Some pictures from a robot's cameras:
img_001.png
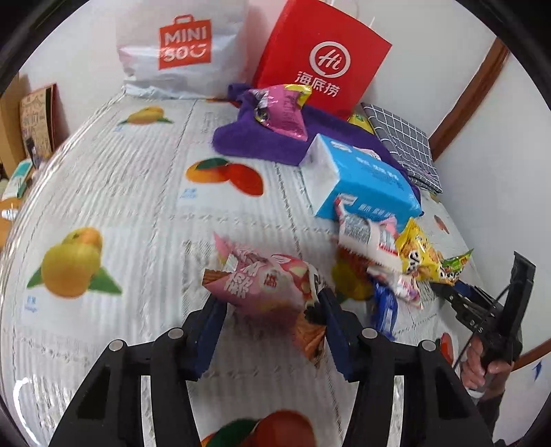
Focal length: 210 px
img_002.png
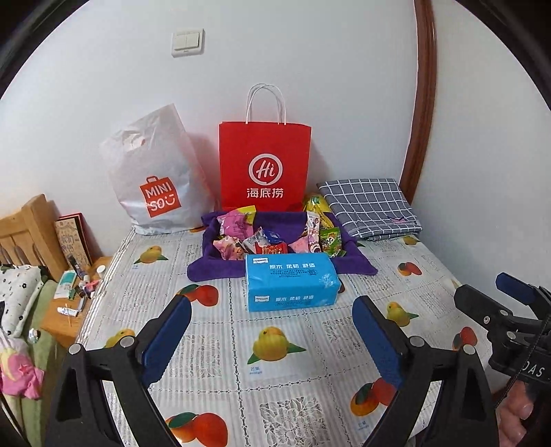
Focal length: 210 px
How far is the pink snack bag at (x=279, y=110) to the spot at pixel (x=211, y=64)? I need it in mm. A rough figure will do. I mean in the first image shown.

149

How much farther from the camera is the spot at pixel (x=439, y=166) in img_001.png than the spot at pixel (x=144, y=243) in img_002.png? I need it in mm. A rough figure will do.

122

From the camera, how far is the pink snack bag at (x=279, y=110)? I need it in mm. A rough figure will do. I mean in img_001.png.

277

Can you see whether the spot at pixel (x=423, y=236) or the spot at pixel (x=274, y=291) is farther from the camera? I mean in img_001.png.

spot at pixel (x=423, y=236)

